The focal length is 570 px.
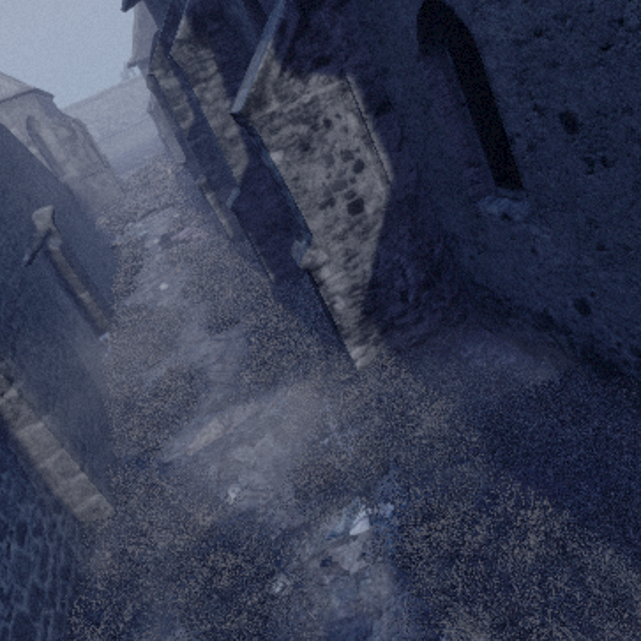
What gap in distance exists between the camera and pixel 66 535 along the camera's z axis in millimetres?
7197

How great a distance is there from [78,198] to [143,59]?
36.8ft

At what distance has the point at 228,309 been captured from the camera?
11538mm

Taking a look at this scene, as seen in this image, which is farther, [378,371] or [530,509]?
[378,371]

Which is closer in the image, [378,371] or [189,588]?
[189,588]

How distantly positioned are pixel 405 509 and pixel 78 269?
10.8m

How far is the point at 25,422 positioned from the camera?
704cm

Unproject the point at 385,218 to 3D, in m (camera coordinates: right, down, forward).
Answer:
(0.83, -1.30, 6.89)

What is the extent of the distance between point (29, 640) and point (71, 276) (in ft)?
30.1

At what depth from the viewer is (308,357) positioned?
28.6ft

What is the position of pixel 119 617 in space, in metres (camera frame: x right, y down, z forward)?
(-1.93, 2.85, 6.16)

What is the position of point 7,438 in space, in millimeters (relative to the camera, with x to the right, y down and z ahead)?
(-3541, 1292, 7030)

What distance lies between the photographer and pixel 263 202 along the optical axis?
420 inches

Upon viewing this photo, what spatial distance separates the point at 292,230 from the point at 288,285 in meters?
1.12

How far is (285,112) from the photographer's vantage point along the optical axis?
610cm

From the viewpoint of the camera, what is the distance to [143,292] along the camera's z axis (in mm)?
16245

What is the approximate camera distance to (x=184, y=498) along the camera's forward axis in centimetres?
720

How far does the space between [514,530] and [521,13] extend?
3931 mm

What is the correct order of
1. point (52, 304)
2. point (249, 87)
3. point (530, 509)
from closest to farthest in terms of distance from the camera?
point (530, 509)
point (249, 87)
point (52, 304)

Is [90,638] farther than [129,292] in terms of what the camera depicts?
No

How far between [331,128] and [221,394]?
491 cm

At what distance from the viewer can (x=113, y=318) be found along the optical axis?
14386 millimetres

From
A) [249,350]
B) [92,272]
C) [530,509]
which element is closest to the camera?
[530,509]
